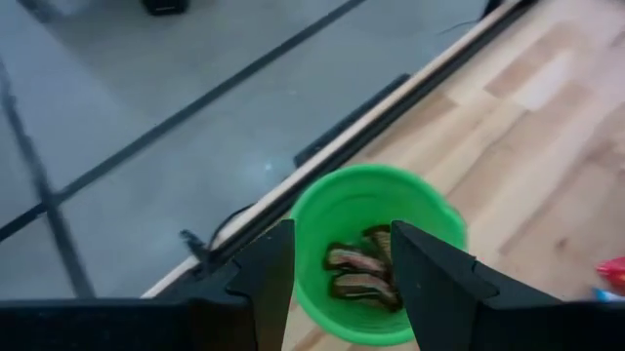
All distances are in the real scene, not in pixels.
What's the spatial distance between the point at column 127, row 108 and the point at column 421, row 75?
173.3cm.

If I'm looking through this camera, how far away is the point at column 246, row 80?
173.2cm.

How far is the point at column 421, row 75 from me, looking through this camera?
52.6cm.

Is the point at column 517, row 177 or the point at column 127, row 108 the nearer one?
The point at column 517, row 177.

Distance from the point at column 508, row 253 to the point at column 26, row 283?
180.9cm.

